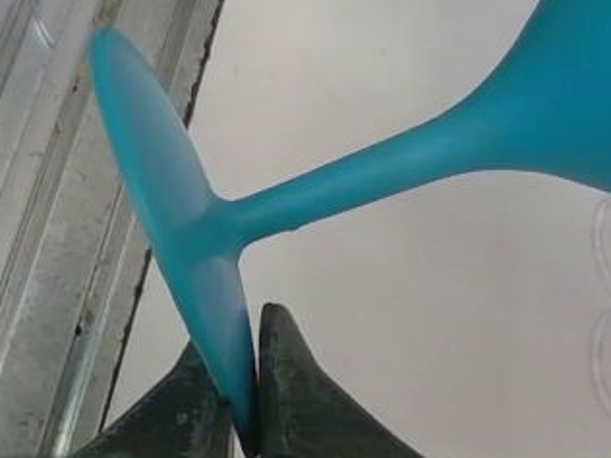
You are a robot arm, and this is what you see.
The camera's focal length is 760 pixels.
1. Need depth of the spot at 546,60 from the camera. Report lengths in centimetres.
11.7 cm or so.
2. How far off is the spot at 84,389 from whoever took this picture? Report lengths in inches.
Approximately 10.2 in.
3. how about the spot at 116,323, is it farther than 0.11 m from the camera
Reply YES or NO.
YES.
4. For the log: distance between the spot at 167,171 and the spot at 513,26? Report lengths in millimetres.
Somewhere around 393 mm.
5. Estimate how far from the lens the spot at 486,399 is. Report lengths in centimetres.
Somewhere near 38.4 cm.
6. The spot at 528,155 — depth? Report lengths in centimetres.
About 12.1 cm from the camera.
